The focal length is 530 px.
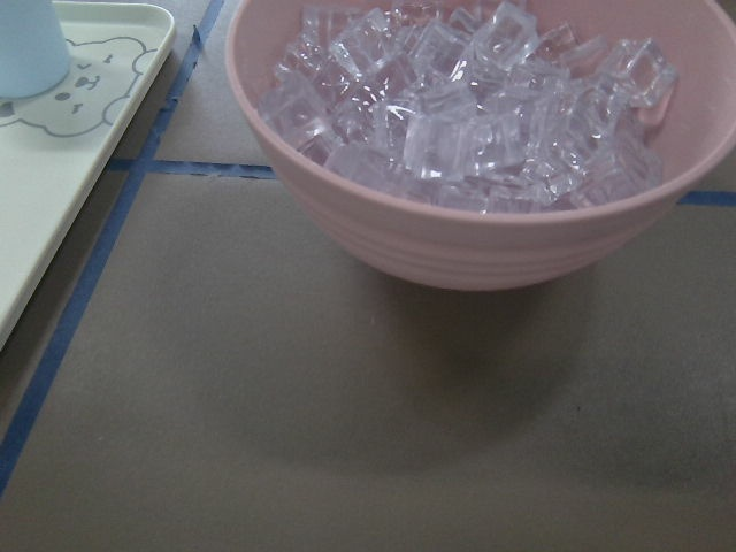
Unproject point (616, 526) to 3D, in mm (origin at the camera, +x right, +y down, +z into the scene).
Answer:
(91, 90, 195)

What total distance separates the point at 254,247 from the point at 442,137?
0.11 metres

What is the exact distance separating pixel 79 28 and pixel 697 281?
1.416 ft

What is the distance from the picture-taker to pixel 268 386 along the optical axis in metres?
0.23

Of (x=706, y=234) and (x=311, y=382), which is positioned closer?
(x=311, y=382)

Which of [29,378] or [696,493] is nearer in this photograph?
[696,493]

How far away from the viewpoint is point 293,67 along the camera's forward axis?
0.816 ft

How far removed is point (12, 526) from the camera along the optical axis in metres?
0.20

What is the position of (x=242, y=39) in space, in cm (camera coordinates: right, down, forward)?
(-5.2, -9.9, 22.0)

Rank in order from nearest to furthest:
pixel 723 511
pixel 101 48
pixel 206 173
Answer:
1. pixel 723 511
2. pixel 206 173
3. pixel 101 48

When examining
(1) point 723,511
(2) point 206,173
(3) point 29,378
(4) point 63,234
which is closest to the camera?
(1) point 723,511

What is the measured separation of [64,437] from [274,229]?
132 millimetres

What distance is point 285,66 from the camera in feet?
0.81

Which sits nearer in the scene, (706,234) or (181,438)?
(181,438)

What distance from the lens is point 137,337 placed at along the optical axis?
24.3 cm

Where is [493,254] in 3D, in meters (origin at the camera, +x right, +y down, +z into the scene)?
(0.040, -0.008, 0.173)

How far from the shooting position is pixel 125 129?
317 millimetres

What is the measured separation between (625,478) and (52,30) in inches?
15.74

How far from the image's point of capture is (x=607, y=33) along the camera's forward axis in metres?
0.25

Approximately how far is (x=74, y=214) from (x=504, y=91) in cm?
22.4

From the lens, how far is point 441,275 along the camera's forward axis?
0.19 meters

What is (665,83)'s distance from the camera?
0.23 m

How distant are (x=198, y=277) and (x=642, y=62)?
22.7 cm
